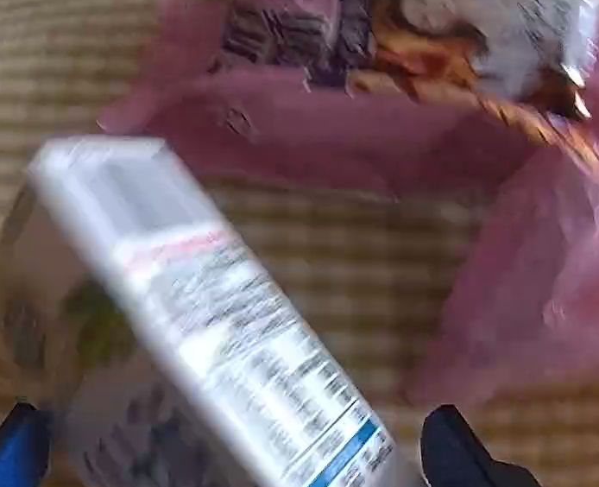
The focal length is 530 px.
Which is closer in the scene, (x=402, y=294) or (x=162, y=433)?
(x=162, y=433)

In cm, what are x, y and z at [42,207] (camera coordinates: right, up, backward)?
(-4.5, 0.7, -8.7)

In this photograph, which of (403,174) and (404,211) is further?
(404,211)

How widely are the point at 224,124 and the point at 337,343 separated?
0.067m

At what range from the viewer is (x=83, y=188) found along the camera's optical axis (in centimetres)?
8.8

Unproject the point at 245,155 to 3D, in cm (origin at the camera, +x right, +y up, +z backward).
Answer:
(-1.4, 2.4, -14.1)

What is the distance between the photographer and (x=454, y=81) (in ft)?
0.408

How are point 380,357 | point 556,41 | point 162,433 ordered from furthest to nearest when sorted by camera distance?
point 380,357 → point 556,41 → point 162,433

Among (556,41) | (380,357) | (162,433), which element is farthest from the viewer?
(380,357)

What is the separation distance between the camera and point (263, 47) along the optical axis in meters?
0.140

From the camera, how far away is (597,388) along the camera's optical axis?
5.93 inches

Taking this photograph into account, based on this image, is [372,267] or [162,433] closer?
[162,433]

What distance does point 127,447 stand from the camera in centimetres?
8.8

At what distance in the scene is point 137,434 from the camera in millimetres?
87

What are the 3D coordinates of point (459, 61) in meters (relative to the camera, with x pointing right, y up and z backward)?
(0.041, 0.046, -0.125)

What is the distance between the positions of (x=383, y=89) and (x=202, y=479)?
0.095m

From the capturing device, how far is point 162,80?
0.152 meters

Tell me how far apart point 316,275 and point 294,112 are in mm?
48

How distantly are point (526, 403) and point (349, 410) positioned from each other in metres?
0.079

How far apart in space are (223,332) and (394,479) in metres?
0.045

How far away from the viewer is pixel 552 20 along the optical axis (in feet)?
0.401

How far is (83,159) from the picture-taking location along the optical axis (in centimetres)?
9.2

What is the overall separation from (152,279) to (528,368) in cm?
9.0
